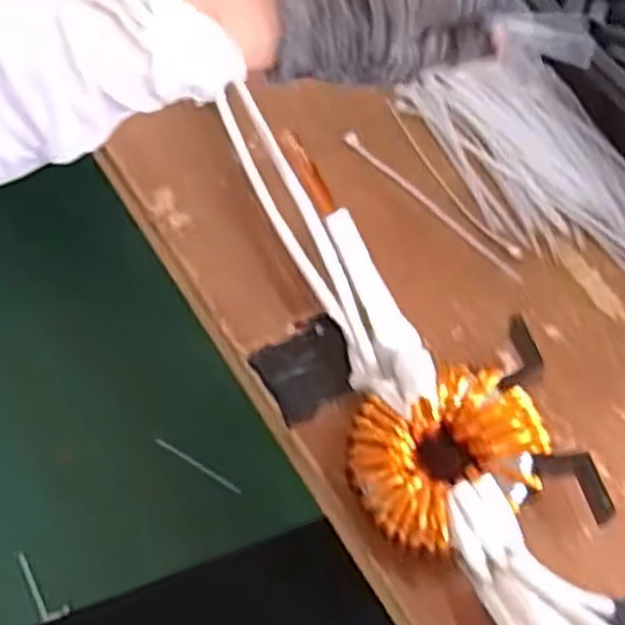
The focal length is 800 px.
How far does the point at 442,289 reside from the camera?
1.486ft

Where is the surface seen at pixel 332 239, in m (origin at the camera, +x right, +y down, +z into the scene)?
(0.011, -0.040, 0.417)

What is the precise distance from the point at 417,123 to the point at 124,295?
0.890m

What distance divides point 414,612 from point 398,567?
0.067ft

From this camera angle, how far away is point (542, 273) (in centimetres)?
45.2

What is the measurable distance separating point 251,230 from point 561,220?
0.186 meters

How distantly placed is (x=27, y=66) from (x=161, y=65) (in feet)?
0.176

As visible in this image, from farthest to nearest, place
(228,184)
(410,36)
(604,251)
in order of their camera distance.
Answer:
(228,184) → (604,251) → (410,36)

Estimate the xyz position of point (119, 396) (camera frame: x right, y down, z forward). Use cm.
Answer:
(-30.4, 12.8, 131.4)

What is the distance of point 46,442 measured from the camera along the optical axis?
1.302 meters

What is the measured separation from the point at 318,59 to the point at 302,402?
17.6 cm

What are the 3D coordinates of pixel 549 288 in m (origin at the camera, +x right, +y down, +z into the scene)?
(0.134, -0.015, 0.448)

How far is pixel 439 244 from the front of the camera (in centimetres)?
46.7

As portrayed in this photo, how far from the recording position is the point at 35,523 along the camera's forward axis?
126.8cm

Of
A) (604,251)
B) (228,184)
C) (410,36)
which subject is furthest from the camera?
(228,184)

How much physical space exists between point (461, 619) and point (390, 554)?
0.042 meters

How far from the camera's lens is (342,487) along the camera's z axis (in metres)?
0.404

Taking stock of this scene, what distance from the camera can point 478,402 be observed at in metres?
0.369

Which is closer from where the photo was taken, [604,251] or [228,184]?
[604,251]

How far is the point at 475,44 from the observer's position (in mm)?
377

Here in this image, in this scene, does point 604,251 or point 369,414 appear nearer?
point 369,414

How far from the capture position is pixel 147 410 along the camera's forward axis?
4.286ft
